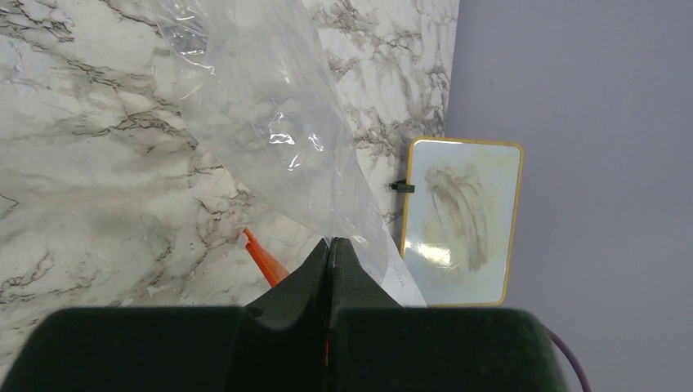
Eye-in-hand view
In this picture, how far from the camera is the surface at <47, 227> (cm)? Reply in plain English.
Seen from the camera, the surface at <47, 227> lies at a depth of 21.6 centimeters.

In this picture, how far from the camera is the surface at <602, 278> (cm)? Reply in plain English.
Seen from the camera, the surface at <602, 278> lies at a depth of 66.0 centimeters.

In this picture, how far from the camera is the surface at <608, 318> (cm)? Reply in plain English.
Seen from the camera, the surface at <608, 318> lies at a depth of 65.8 centimeters.

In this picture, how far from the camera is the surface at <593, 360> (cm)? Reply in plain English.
Seen from the camera, the surface at <593, 360> lies at a depth of 67.6 centimeters.

